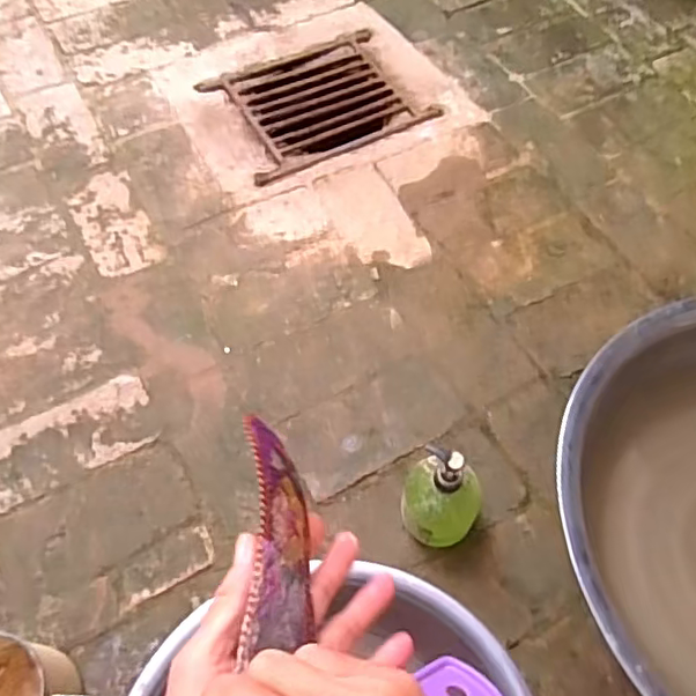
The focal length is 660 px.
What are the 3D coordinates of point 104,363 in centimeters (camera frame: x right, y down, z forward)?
(-32.1, 2.1, 87.2)

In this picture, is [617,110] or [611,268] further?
[617,110]

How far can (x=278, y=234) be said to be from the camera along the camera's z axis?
38.72 inches

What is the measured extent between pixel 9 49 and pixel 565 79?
977mm

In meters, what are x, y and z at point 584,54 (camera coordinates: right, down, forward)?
(0.429, -0.532, 1.201)

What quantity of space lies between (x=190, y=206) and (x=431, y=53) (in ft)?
1.769

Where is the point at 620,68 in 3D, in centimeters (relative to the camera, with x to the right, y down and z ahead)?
(48.5, -49.8, 117.9)

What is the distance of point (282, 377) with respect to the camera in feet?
2.859

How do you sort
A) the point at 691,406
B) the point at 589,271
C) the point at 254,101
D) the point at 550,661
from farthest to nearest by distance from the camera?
the point at 254,101 → the point at 589,271 → the point at 691,406 → the point at 550,661

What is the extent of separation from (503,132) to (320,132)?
0.997 ft

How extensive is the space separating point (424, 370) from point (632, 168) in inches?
20.24

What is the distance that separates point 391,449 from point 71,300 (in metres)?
0.489

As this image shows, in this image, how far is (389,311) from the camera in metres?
0.927

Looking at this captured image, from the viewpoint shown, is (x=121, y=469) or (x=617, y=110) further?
(x=617, y=110)

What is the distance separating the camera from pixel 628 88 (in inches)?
45.35

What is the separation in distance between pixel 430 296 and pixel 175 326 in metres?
0.359

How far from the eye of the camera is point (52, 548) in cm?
74.6

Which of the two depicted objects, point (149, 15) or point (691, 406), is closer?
point (691, 406)

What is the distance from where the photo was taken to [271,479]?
13.90 inches

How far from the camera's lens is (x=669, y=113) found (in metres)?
1.126

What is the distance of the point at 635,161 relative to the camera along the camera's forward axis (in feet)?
3.526

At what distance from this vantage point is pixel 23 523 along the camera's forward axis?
76.1cm

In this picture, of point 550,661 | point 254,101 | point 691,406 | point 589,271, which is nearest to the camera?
point 550,661
